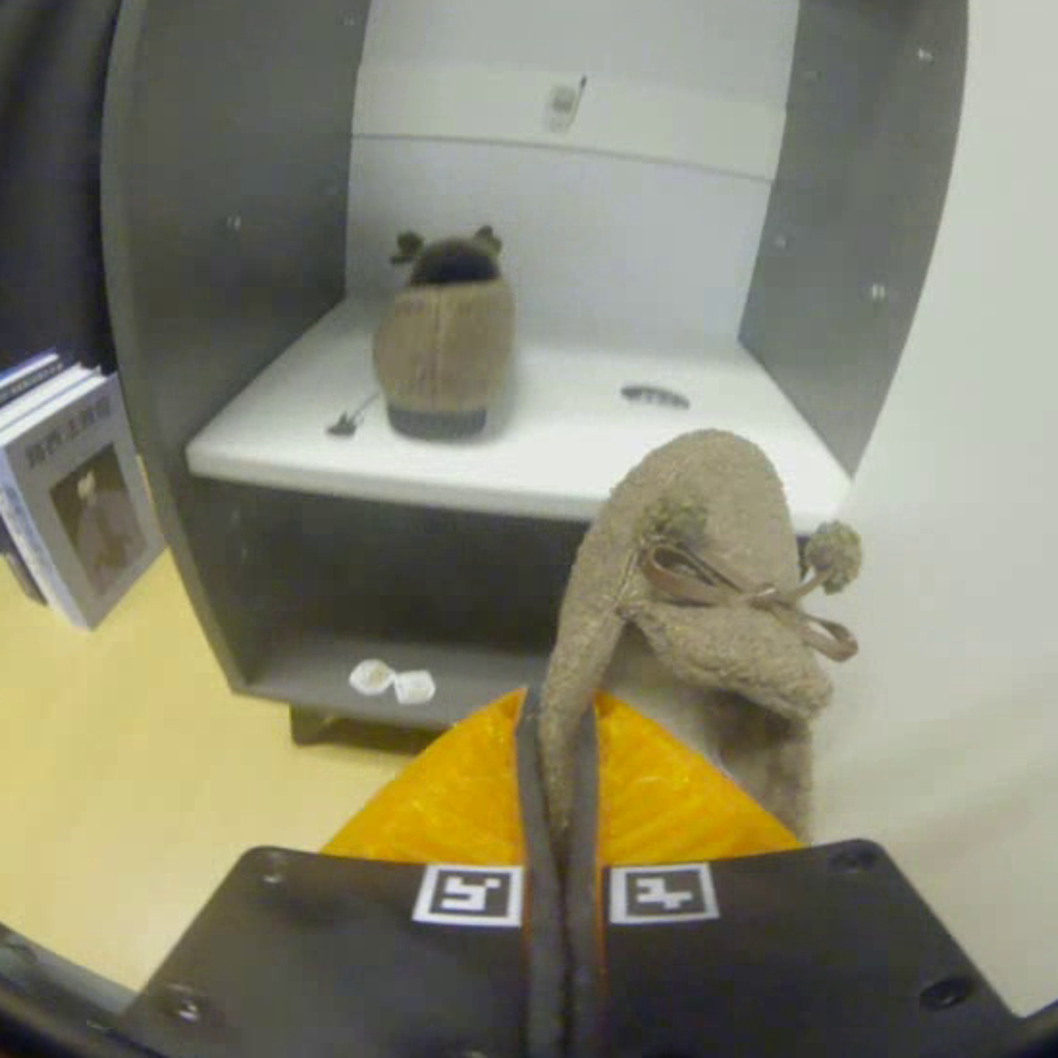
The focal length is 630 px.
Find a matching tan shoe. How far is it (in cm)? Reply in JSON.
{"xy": [446, 345], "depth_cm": 28.0}
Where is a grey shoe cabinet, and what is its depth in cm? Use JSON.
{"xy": [222, 212], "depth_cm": 26.4}
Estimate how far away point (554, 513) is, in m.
0.288
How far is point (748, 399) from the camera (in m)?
0.395
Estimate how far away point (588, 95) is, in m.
0.418
